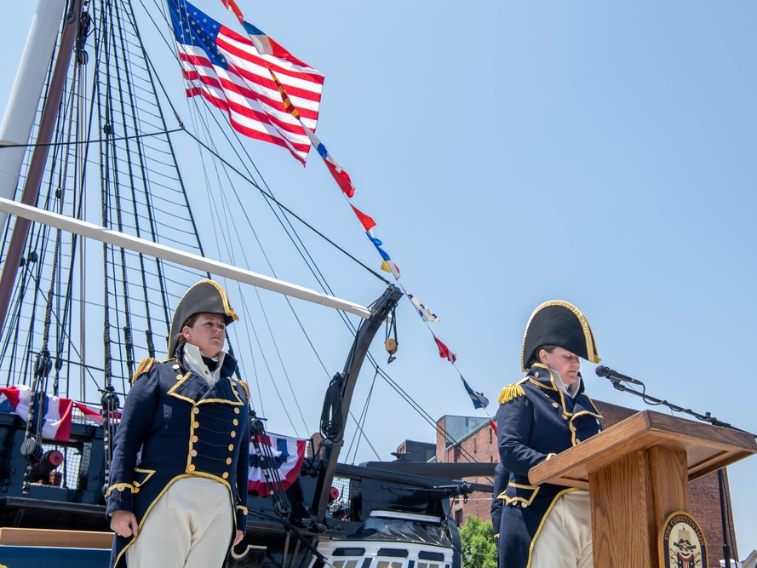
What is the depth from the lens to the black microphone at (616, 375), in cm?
400.4
